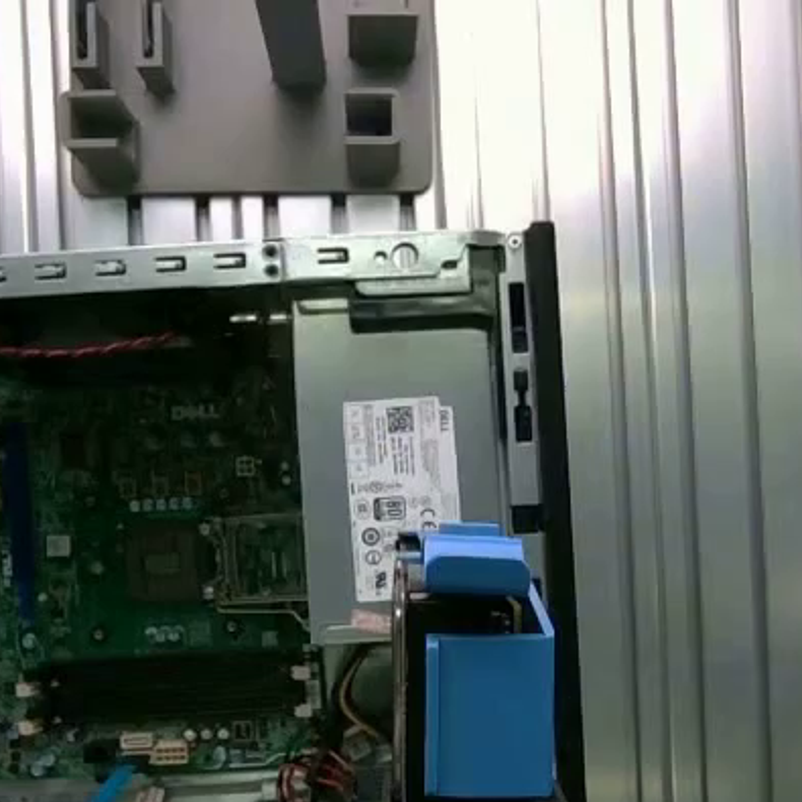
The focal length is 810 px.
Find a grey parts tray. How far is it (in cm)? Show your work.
Location: (197, 96)
Opposite edges: (61, 98), (433, 98)
Size in pixels = 433 - 61 = 372 px
True size: about 20.3 cm
Distance = focal length * true size / size in pixels = 810 * 20.3 / 372 = 44.2 cm
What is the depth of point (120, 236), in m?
0.464
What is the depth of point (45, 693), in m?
0.440
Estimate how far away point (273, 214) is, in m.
0.467
